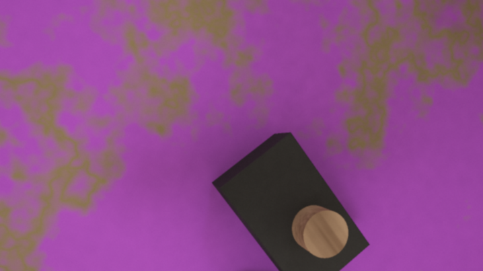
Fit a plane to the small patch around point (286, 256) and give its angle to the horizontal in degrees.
0
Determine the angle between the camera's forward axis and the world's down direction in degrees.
13
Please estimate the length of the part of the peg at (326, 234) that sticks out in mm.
15
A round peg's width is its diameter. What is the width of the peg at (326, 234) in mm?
22
